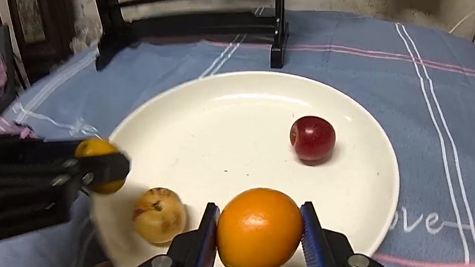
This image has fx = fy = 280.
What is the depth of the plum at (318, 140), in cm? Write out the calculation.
Actual size ≈ 3.8 cm
Endpoints: (290, 140), (335, 140)
Size in the image = 335 - 290 = 45 px
Distance from the camera = focal length × actual size / size in the image = 280 × 3.8 / 45 = 23.6 cm
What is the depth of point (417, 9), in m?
0.829
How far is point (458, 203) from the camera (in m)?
0.188
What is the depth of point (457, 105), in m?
0.281
